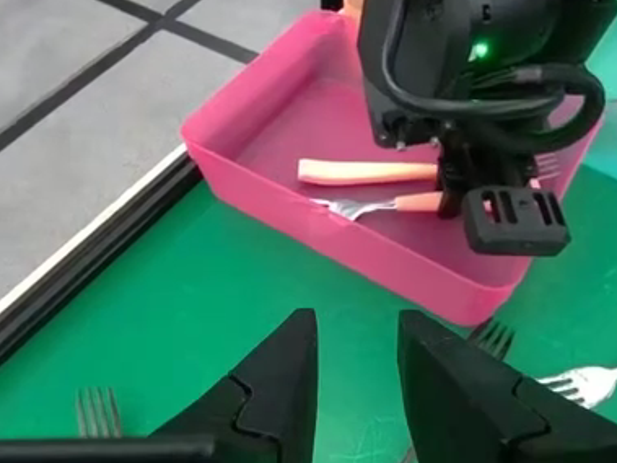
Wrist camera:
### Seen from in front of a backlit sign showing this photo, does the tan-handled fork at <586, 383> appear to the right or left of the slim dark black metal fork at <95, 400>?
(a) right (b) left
a

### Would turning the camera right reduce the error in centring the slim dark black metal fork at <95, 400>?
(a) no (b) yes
a

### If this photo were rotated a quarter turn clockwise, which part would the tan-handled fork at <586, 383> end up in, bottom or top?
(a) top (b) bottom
b

